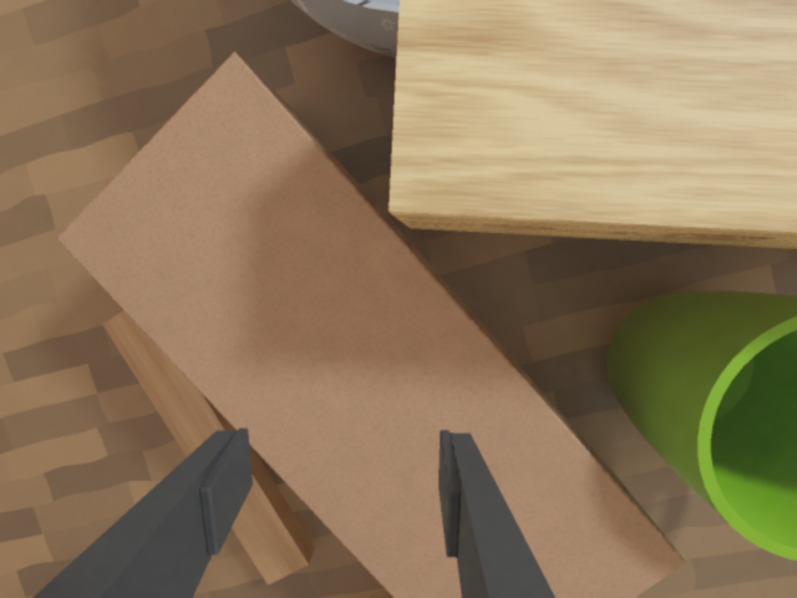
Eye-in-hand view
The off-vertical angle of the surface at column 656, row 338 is 3 degrees.
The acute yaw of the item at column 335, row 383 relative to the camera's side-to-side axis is 48 degrees.
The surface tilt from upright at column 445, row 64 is 90 degrees.
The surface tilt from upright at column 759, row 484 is 3 degrees.
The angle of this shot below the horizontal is 82 degrees.
